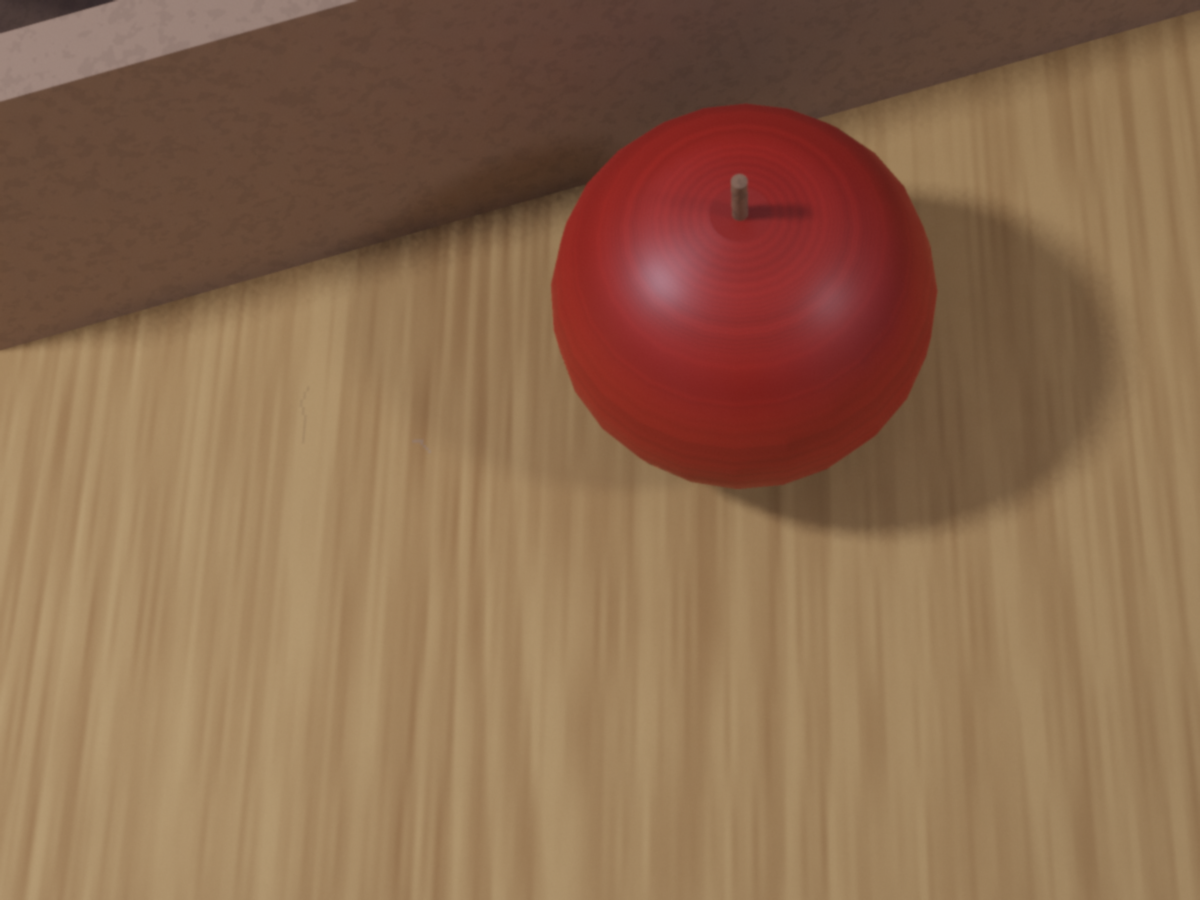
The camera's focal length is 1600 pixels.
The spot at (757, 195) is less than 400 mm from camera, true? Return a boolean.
True
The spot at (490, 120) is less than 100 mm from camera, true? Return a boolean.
False
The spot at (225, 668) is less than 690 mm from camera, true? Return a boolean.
True
